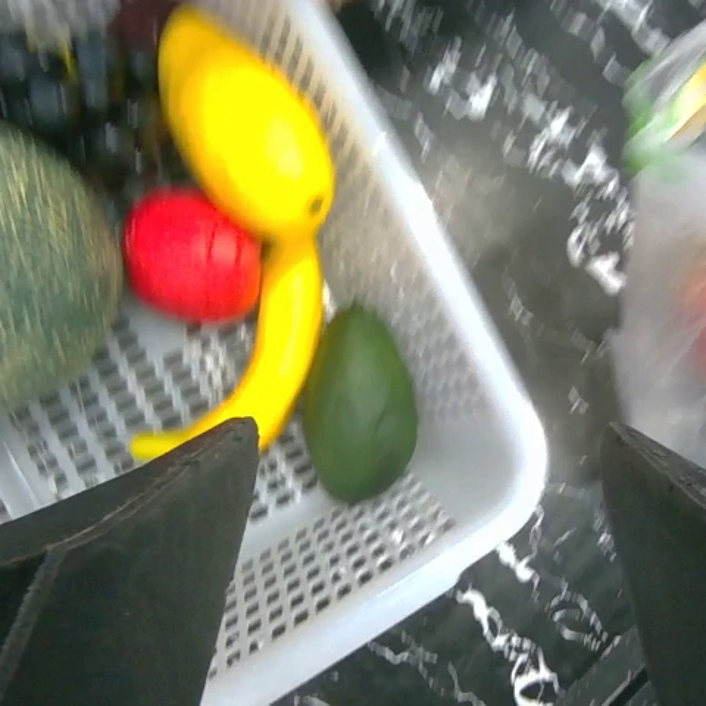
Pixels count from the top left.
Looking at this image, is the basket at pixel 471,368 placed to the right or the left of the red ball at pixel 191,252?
Right
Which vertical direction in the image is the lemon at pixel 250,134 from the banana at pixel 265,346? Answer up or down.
Up
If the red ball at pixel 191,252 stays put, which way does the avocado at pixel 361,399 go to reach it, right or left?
Left
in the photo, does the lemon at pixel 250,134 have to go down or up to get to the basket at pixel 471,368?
Down
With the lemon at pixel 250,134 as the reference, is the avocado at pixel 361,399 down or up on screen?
Down
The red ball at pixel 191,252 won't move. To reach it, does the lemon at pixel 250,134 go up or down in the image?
Down
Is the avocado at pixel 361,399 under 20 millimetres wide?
No
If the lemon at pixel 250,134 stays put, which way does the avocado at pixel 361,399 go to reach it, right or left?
Left
